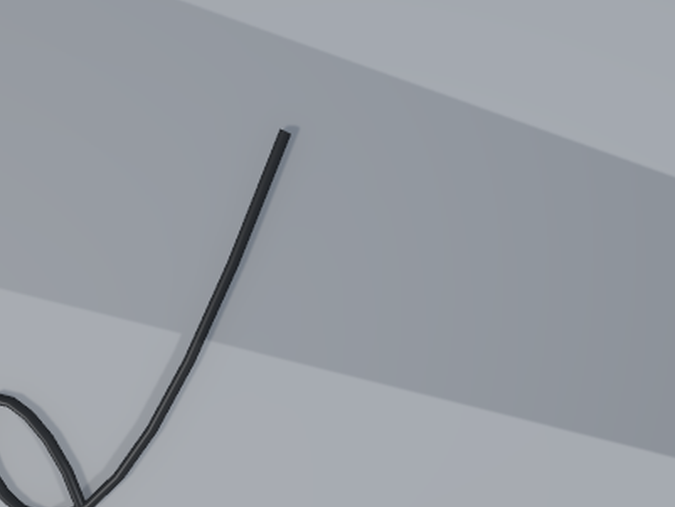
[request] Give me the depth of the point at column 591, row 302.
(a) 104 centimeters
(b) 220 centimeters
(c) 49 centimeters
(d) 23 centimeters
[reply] d
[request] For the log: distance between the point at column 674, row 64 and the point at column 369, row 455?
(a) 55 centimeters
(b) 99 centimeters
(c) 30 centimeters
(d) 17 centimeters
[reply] d
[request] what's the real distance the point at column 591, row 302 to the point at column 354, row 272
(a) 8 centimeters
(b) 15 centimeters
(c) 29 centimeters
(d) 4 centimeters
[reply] a
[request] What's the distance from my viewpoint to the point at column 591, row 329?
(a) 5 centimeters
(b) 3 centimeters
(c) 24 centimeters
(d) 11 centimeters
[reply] c
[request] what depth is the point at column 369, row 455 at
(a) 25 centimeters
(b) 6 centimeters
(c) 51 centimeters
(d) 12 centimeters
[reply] a
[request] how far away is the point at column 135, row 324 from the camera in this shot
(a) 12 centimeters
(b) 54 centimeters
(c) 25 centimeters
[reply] c
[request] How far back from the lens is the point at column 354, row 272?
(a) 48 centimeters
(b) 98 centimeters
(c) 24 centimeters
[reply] c
